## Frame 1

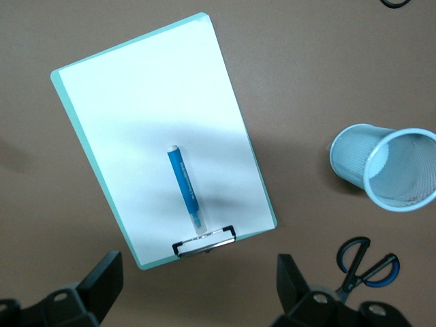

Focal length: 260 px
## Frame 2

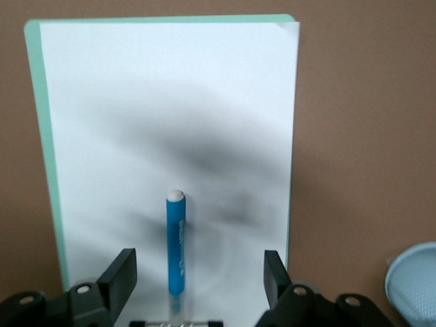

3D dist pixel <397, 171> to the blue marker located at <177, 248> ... 21 centimeters
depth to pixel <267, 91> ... 22 centimeters
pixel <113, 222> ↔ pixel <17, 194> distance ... 9 centimeters
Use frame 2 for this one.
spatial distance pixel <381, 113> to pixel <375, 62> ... 4 centimeters
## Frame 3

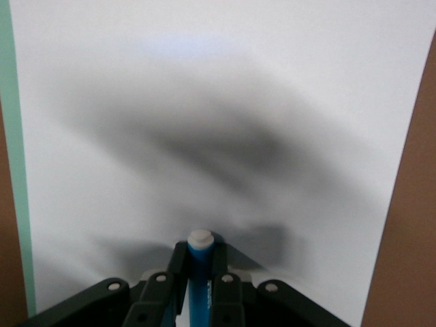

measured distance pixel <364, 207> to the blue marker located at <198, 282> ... 10 centimeters
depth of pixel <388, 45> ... 13 centimeters
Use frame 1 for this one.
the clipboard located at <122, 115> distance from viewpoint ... 36 centimeters
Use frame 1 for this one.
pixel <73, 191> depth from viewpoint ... 38 centimeters
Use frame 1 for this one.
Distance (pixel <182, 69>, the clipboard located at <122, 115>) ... 10 centimeters
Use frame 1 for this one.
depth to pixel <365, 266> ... 40 centimeters
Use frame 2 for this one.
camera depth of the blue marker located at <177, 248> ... 24 centimeters
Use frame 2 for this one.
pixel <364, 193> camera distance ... 24 centimeters
